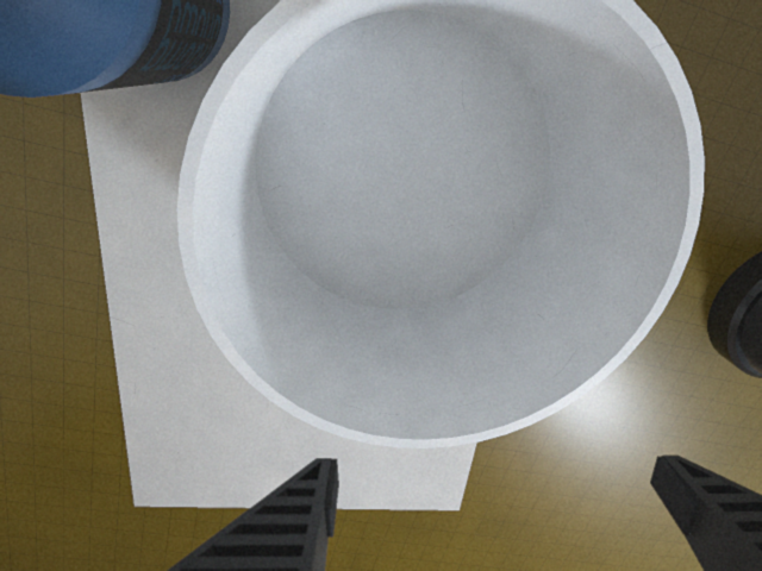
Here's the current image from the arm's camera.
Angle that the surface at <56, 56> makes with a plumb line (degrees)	35
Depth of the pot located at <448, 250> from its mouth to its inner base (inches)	4.1
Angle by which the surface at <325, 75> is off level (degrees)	0
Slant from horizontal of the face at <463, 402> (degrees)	89
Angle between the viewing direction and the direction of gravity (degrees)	25
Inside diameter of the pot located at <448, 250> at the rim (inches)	6.2
